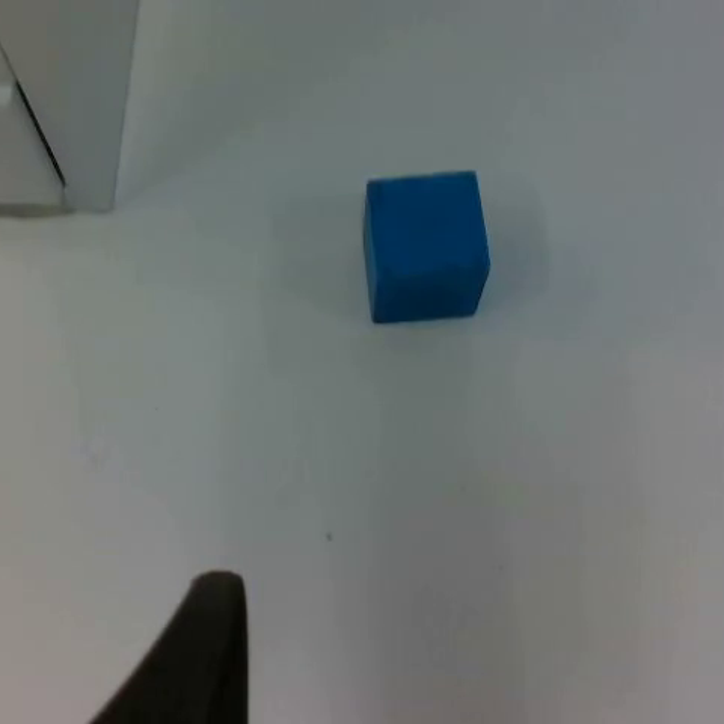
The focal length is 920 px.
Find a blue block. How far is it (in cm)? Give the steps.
Position in the image: (424, 246)
Edges: (420, 176), (433, 319)
Size in the image = √((433 - 420)² + (319 - 176)²) = 144 px
Physical size ≈ 6.6 cm
Distance from the camera = focal length · physical size / size in the image = 920 · 6.6 / 144 = 42.2 cm
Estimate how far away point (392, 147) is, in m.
0.480
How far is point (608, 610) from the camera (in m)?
0.382
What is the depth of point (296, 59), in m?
0.506
